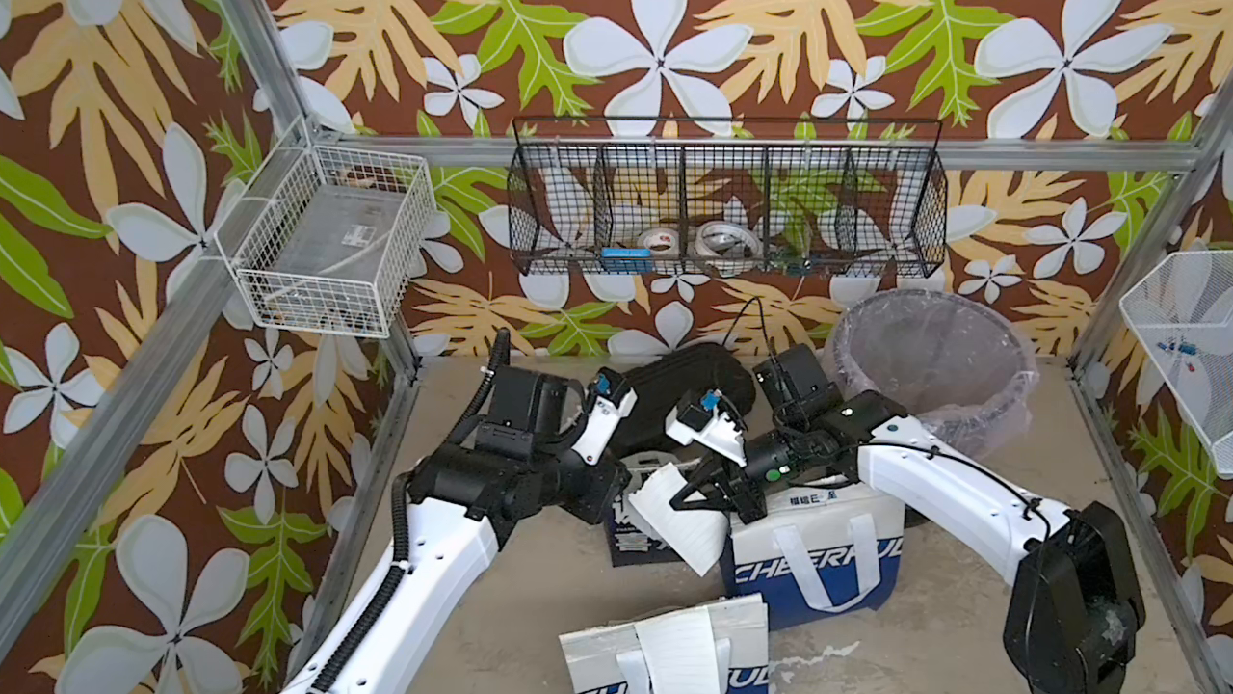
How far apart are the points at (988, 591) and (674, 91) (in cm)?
78.3
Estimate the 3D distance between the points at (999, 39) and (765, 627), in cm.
74.2
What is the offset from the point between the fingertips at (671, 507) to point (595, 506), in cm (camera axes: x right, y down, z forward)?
-7.0, -1.2, -10.4
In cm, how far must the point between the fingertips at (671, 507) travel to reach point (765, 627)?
18.6
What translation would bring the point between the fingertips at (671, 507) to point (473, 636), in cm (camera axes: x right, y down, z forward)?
-26.5, 18.1, 11.5
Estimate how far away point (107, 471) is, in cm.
59.9
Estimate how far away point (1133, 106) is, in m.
0.923
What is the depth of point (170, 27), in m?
0.721
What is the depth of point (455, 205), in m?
1.032
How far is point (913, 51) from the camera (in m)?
0.867
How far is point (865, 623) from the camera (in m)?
0.923
